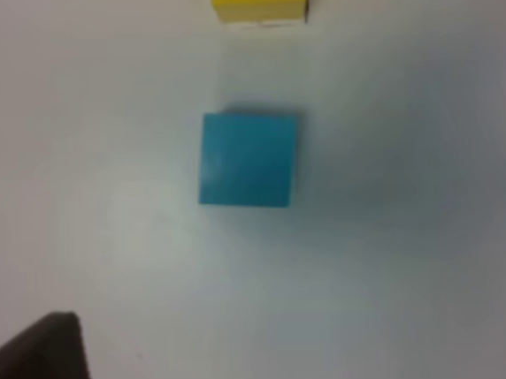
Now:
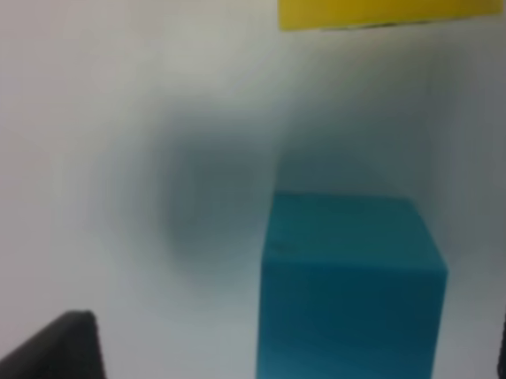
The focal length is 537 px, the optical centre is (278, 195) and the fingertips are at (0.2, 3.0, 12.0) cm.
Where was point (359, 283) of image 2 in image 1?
[254, 131]
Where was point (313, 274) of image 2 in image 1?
[231, 126]
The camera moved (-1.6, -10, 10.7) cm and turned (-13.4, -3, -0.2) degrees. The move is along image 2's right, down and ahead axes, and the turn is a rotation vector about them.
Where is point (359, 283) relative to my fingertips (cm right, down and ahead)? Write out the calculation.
Match in image 1: (254, 131)
Lens distortion: small
Without the rotation = (254, 131) rotated by (13.4, 3, 0.2) degrees = (282, -2)
Shift in y = -2 - 283 = -285 px
Pixels from centre = -2 - 195 = -197 px
Depth = (focal length * move down - pixels from centre * move ahead) / shift = (537 * (-10) - (-197) * 10.7) / (-285) = (-5370 - (-2107.9)) / (-285) = -3262.1 / (-285) = 11.4 cm
Right of the camera = (x - centre x) * depth / focal length = (359 - 278) * 11.4 / 537 = 1.7 cm
Down from the camera = (y - centre y) * depth / focal length = (283 - 195) * 11.4 / 537 = 1.9 cm
From the fingertips = (right, down, depth) - fingertips = (1.7, 1.9, 11.4) - (0.2, 3.0, 12.0) = (1.5, -1.1, -0.6) cm
Would closing now pinch that exact spot? maybe
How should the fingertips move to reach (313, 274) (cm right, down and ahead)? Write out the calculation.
Match in image 1: (231, 126)
Lens distortion: small
Without the rotation = (231, 126) rotated by (13.4, 3, 0.2) degrees = (258, -8)
Shift in y = -8 - 274 = -282 px
Pixels from centre = -8 - 195 = -203 px
Depth = (focal length * move down - pixels from centre * move ahead) / shift = (537 * (-10) - (-203) * 10.7) / (-282) = (-5370 - (-2172.1)) / (-282) = -3197.9 / (-282) = 11.3 cm
Right of the camera = (x - centre x) * depth / focal length = (313 - 278) * 11.3 / 537 = 0.7 cm
Down from the camera = (y - centre y) * depth / focal length = (274 - 195) * 11.3 / 537 = 1.7 cm
From the fingertips = (right, down, depth) - fingertips = (0.7, 1.7, 11.3) - (0.2, 3.0, 12.0) = (0.5, -1.3, -0.7) cm
Would closing now pinch that exact spot? maybe
